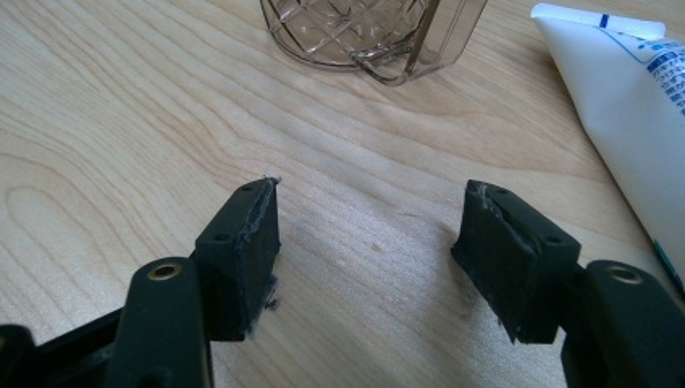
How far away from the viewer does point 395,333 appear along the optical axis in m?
0.095

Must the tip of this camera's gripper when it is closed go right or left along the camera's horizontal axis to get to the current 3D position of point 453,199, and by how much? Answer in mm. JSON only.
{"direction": "right", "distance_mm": 28}

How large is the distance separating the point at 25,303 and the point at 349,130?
0.111 metres

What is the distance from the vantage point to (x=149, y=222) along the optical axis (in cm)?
11.0

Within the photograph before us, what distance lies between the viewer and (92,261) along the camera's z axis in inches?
4.10

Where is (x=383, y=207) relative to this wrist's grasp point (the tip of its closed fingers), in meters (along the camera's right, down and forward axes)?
(0.005, -0.002, 0.001)

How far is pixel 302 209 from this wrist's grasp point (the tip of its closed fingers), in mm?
21

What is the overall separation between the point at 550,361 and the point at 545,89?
0.103 metres

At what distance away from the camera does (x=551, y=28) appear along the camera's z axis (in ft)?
0.435

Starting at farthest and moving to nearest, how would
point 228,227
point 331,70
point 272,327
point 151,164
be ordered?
point 331,70
point 151,164
point 272,327
point 228,227

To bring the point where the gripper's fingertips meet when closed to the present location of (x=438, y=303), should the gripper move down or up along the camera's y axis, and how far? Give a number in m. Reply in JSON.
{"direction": "down", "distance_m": 0.024}

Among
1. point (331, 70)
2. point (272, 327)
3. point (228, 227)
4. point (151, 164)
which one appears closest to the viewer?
point (228, 227)

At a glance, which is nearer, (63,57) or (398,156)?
(398,156)

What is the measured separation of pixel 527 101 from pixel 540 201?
45mm

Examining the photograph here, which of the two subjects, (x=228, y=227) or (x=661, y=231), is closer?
(x=228, y=227)

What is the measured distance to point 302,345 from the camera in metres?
0.093

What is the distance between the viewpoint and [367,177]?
0.392 feet

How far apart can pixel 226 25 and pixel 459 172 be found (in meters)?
0.122

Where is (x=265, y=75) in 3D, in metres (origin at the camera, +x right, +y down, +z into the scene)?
(-0.031, -0.048, 0.143)

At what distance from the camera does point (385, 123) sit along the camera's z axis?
0.429ft

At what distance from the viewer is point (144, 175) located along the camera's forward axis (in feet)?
0.390

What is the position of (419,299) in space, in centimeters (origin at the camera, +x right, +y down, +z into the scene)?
(2.2, 3.0, 10.0)

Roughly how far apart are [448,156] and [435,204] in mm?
21

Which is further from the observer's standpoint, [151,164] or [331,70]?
[331,70]

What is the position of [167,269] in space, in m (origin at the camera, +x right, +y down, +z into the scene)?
(-0.032, 0.014, 0.065)

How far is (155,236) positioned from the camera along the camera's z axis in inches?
4.26

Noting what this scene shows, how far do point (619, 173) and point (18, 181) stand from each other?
19.9 cm
